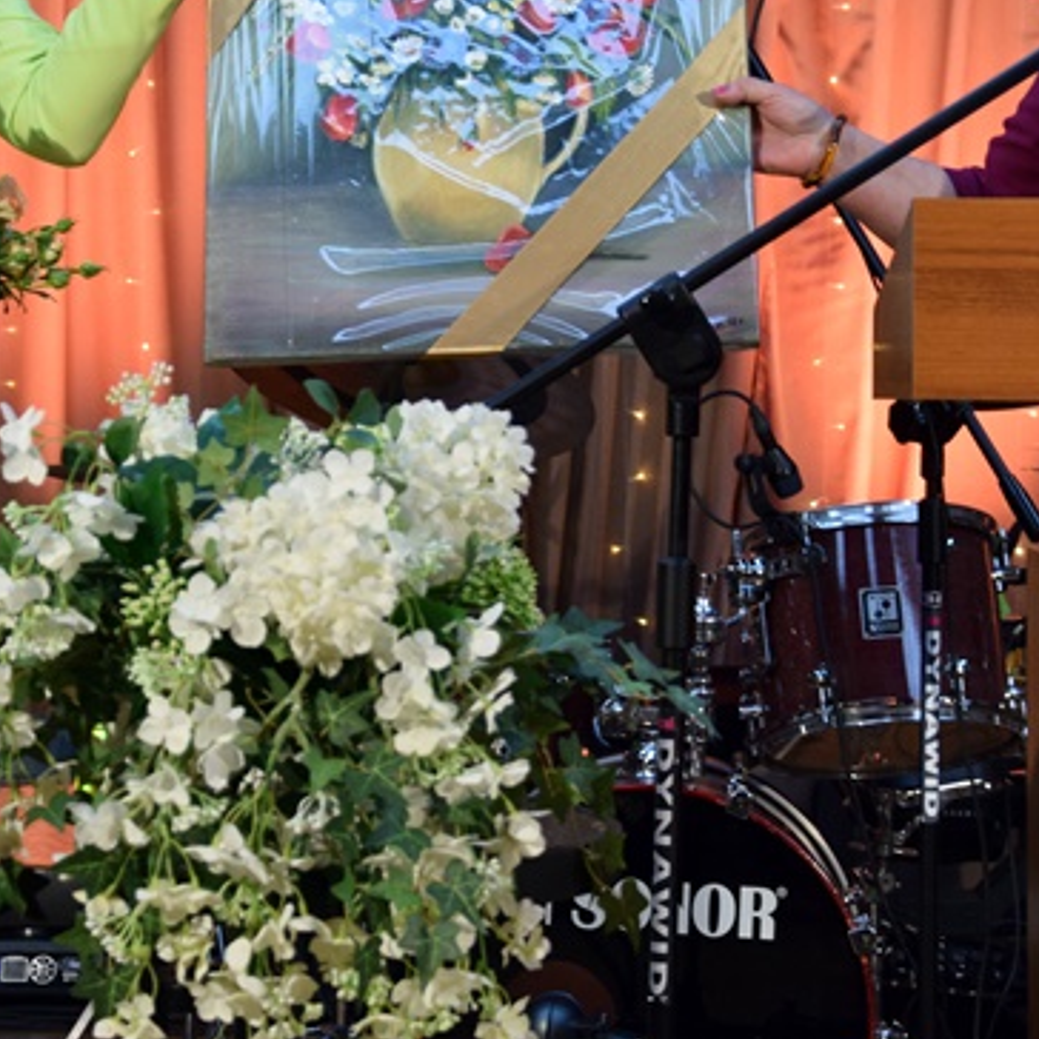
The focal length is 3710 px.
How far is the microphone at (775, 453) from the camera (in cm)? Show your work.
Edges: (753, 399), (792, 498)
Real span across the line of sight ≈ 12.6 cm
Span in pixels = √((792 − 753)² + (498 − 399)²) = 106 px
Depth = focal length × real span ÷ span in pixels = 3710 × 12.6 ÷ 106 = 441.0 cm
